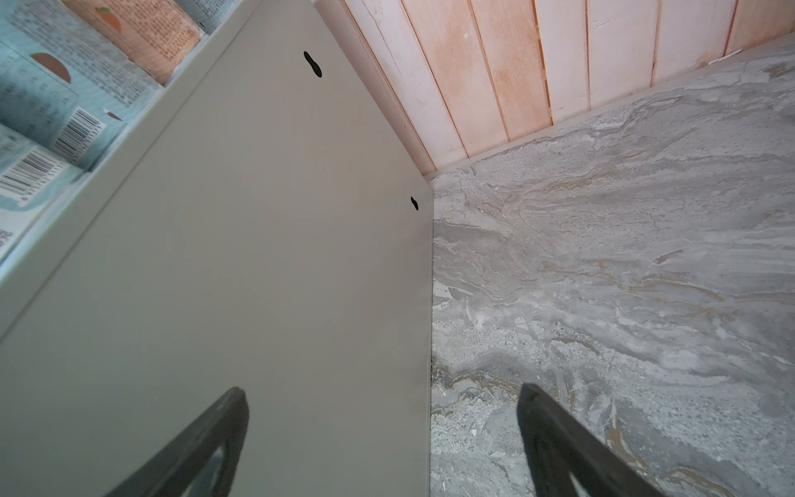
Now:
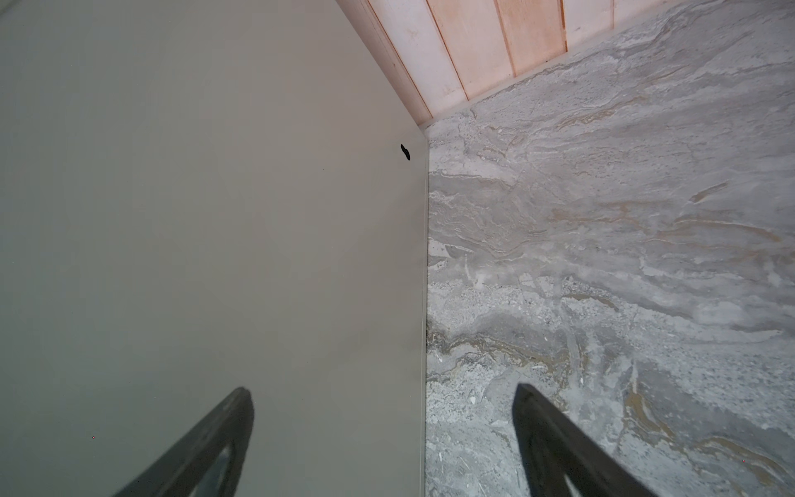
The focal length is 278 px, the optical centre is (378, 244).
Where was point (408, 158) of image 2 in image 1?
[416, 208]
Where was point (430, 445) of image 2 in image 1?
[434, 475]
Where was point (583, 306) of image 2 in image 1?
[569, 349]
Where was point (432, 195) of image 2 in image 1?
[437, 241]
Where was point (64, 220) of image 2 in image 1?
[190, 274]
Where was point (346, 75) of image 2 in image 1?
[369, 142]
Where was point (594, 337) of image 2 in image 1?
[579, 377]
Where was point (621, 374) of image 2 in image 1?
[603, 411]
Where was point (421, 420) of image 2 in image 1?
[425, 450]
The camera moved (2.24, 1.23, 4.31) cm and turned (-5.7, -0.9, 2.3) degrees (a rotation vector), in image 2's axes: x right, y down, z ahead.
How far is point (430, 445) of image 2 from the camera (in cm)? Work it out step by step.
In image 1: (434, 475)
Lens distortion: small, but non-square pixels can throw off triangulation
Depth by eye: about 27.3 cm
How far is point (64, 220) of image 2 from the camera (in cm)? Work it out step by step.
In image 1: (190, 274)
Lens distortion: small
With the camera's turn undone = (190, 274) rotated by (5.7, 0.9, -2.3) degrees = (198, 253)
Shift in x = 198 - 64 = 134 px
Pixels from centre = 198 - 378 = -180 px
Depth = (focal length * move right - pixels from centre * move ahead) / shift = (278 * 2.24 - (-180) * 4.31) / 134 = (622.72 - (-775.8)) / 134 = 1398.52 / 134 = 10.4 cm
